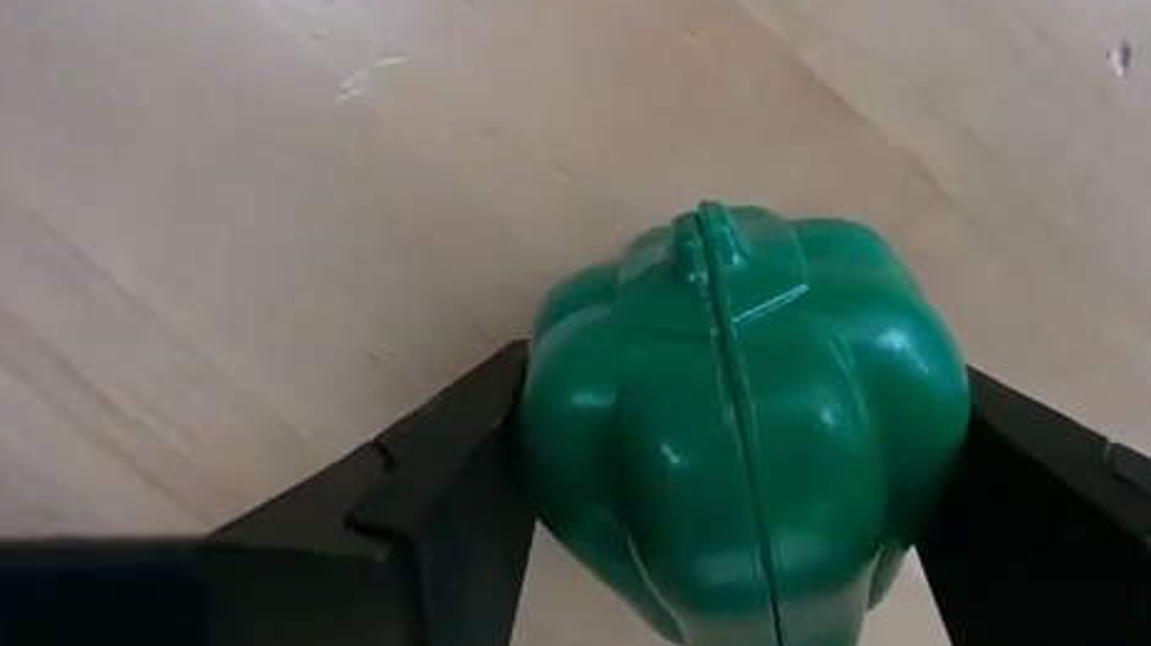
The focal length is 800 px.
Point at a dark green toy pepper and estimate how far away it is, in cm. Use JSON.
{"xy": [746, 399], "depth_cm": 7.4}
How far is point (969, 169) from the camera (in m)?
0.111
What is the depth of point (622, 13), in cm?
10.9
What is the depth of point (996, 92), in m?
0.108
